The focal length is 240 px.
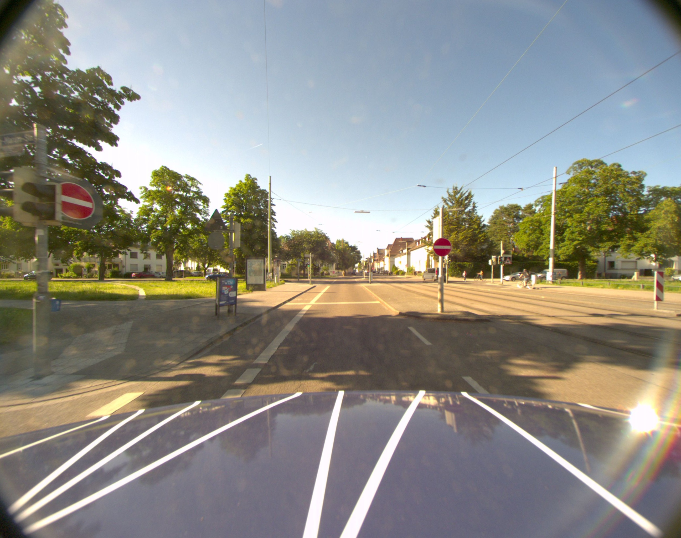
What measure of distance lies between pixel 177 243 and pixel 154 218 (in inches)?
175

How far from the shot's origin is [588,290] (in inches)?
737

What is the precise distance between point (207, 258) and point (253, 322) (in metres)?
46.3

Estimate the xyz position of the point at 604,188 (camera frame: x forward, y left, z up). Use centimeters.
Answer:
(2343, -2575, 811)

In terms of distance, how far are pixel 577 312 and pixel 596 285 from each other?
61.2 ft

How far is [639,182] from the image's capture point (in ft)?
75.1

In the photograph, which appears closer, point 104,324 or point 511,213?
point 104,324

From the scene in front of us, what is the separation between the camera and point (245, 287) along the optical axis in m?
17.6

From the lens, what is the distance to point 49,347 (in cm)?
527

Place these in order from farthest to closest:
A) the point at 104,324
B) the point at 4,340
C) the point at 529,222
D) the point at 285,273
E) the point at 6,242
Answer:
the point at 285,273 > the point at 6,242 > the point at 529,222 > the point at 104,324 > the point at 4,340

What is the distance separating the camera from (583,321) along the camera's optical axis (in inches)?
289

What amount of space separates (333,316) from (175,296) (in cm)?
943

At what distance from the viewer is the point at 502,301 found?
471 inches

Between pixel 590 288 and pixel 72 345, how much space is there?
3017 centimetres

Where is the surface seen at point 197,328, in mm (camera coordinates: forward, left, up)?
(6829, 4135, -1611)

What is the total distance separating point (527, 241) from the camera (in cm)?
2727

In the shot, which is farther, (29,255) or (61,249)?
(61,249)

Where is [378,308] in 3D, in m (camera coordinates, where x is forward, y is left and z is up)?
(10.18, -1.55, -1.56)

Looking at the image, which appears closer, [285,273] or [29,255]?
[29,255]

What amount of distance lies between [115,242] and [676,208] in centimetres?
6271

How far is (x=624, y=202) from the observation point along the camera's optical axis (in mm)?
23533

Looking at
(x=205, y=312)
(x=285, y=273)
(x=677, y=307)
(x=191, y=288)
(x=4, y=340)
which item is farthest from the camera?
(x=285, y=273)

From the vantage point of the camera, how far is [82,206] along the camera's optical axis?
4.14m
